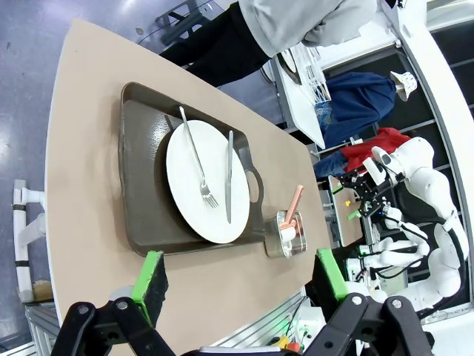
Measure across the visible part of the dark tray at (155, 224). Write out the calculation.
True size ~ 28.0 cm
Opposite edges: (184, 104), (197, 250)
Size in pixels = sqrt((197 - 184)**2 + (250 - 104)**2) = 147 px
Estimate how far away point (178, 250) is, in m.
0.422
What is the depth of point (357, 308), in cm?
9.5
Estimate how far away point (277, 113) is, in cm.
348.3
